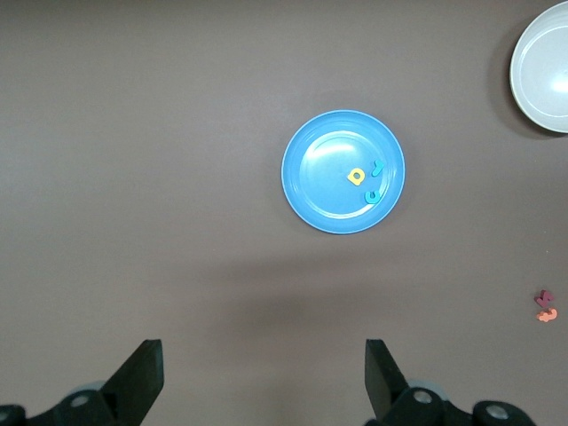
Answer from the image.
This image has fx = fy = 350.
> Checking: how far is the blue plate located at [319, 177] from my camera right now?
~0.567 meters
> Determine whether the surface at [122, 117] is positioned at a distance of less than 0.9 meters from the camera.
yes
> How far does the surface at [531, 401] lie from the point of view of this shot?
~0.609 meters
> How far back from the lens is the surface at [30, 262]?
~0.588 meters
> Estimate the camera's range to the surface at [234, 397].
~0.611 meters
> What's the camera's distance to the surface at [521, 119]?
~0.560 meters
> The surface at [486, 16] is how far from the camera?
~0.541 meters
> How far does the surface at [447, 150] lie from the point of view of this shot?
~0.568 meters
